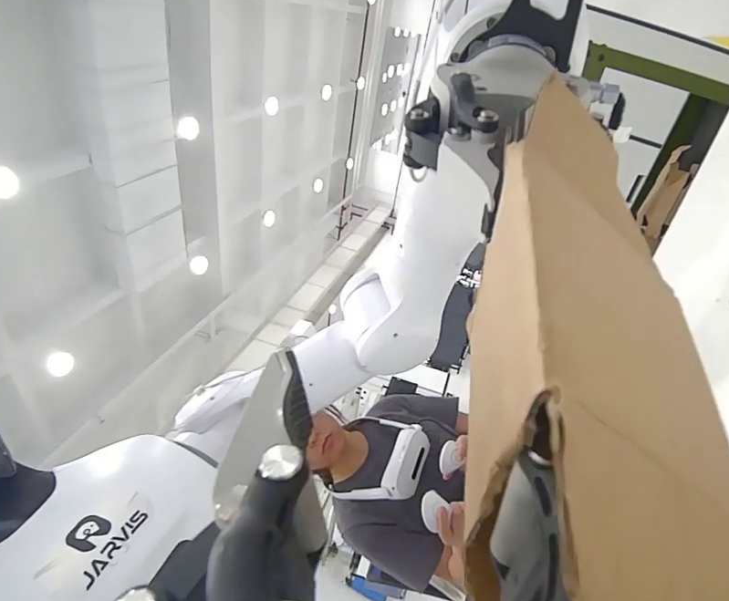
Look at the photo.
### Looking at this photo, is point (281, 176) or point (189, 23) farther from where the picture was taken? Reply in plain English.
Point (281, 176), by depth.

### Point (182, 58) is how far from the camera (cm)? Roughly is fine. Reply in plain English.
Maybe 470cm.

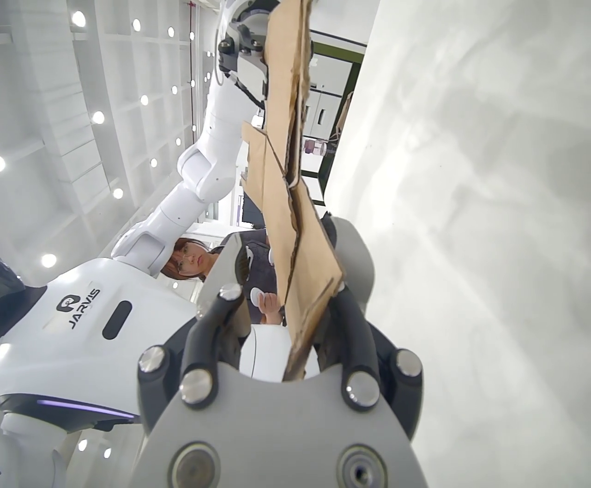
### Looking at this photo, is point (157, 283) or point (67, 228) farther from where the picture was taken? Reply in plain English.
Point (67, 228), by depth.

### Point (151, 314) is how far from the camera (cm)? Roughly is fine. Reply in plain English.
Maybe 39cm.

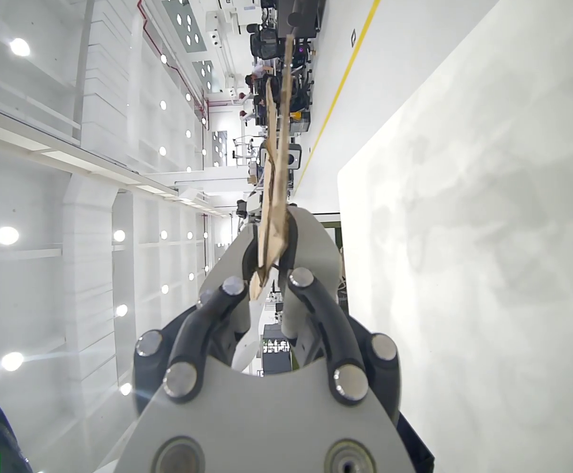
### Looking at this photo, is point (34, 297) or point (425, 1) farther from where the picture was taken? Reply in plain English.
Point (34, 297), by depth.

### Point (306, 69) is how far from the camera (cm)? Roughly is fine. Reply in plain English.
Maybe 348cm.

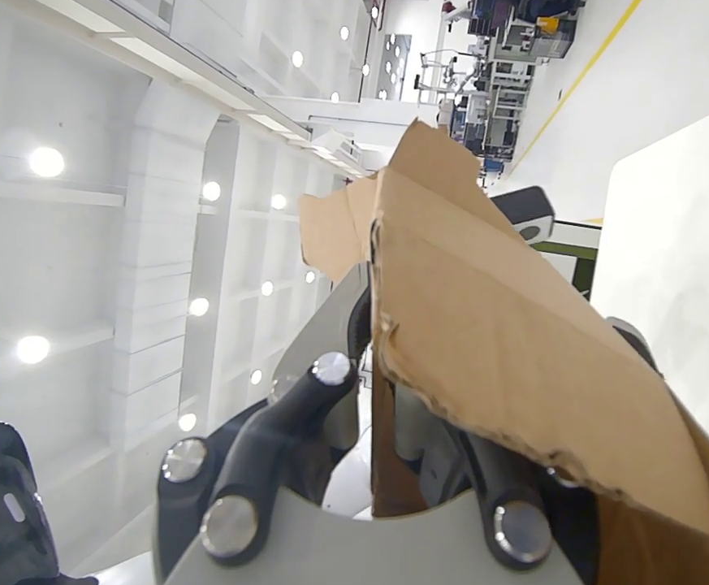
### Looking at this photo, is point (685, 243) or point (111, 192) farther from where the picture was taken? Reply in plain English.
Point (111, 192), by depth.

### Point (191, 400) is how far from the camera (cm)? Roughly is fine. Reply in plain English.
Maybe 541cm.

